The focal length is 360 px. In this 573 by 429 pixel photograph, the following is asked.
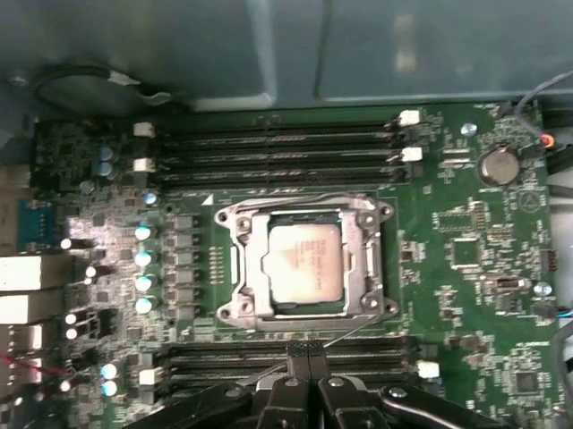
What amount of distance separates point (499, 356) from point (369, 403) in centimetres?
14.5

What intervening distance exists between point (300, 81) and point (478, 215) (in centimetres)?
12.7

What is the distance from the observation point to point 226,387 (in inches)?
4.11

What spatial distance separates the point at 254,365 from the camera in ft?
0.651

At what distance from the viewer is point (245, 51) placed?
15.5cm

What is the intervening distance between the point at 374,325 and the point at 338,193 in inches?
3.08

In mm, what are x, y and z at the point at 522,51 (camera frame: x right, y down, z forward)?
(107, -75, 158)

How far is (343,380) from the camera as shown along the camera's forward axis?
0.114 metres

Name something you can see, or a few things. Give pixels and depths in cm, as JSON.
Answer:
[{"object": "cpu", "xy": [304, 262], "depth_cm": 19.7}, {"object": "metal-framed socket", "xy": [235, 220], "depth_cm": 20.4}, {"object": "green motherboard", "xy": [466, 294], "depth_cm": 20.2}]

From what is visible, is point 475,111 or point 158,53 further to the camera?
point 475,111

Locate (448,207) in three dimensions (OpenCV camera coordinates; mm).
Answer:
(95, -6, 206)

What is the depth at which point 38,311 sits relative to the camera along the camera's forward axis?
0.186m

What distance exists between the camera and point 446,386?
19.9 centimetres

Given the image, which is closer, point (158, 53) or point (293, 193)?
point (158, 53)

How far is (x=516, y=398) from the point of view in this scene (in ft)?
0.648

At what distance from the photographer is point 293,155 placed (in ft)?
0.684

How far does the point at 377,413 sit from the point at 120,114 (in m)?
0.204

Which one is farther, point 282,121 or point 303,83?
point 282,121
